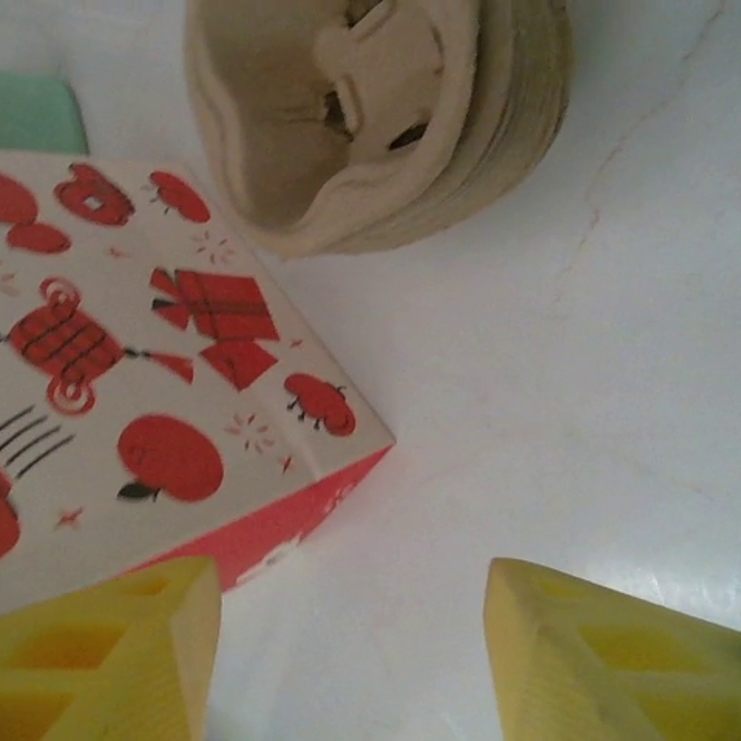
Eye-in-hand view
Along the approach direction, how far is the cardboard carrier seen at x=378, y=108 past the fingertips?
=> about 15.1 centimeters
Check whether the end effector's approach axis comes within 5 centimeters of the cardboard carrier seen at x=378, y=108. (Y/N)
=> N
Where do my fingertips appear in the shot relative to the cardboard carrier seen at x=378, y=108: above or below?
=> below
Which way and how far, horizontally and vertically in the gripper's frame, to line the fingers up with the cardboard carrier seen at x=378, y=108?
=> right 0.9 centimeters; up 6.0 centimeters
